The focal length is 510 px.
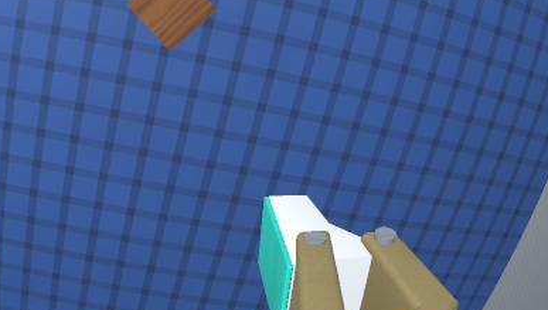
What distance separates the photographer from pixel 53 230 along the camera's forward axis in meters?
0.462

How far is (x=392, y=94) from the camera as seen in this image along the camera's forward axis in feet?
1.570

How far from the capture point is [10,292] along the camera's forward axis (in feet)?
1.583

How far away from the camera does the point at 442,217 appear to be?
55.4 centimetres

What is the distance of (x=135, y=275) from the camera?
50.1cm

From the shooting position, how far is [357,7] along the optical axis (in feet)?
1.434

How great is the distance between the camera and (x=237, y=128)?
1.504ft
